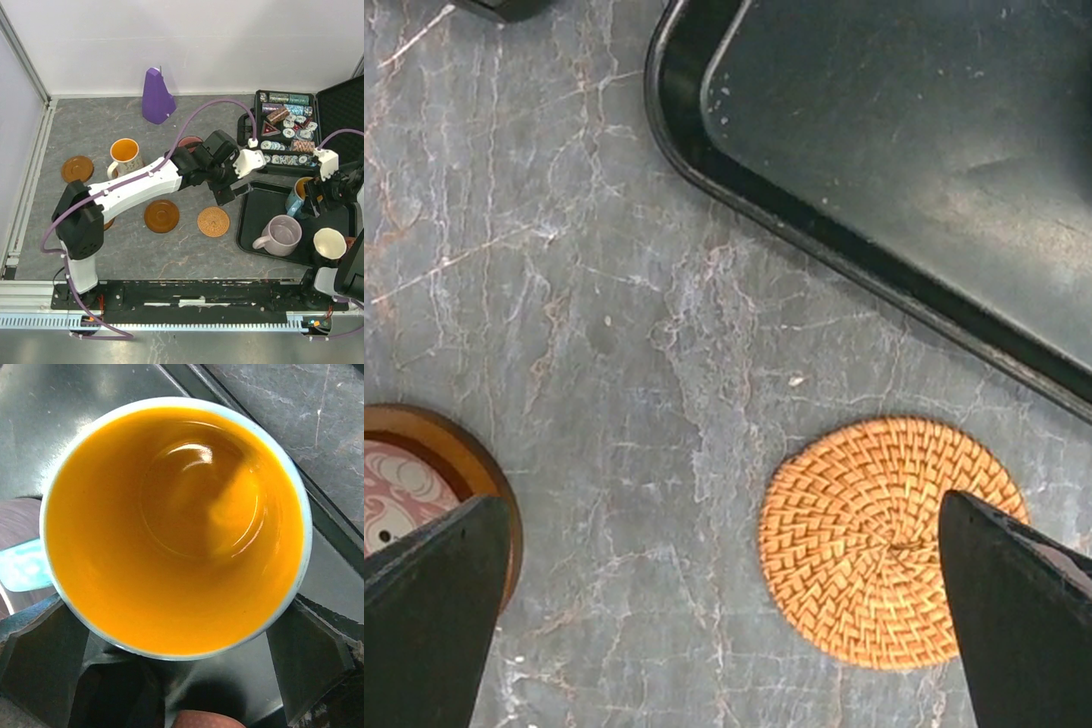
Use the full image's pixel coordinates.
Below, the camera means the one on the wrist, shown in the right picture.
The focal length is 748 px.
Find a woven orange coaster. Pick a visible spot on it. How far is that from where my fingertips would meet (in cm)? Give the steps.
Where the fingertips would meet: pixel (719, 509), depth ≈ 14.9 cm
Woven orange coaster: pixel (883, 539), depth ≈ 27.6 cm
Ahead = object depth - fingertip depth = 27.6 - 14.9 = 12.7 cm
Right of the fingertips ≈ 5.9 cm
Down from the fingertips ≈ 2.7 cm
Total distance = sqrt(ahead^2 + right^2 + down^2) = sqrt(12.7^2 + 5.9^2 + 2.7^2) = 14.3 cm
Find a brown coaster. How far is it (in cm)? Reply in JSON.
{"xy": [452, 457], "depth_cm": 29.0}
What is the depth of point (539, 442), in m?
0.296
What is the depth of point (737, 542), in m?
0.291
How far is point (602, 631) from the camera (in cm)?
30.5
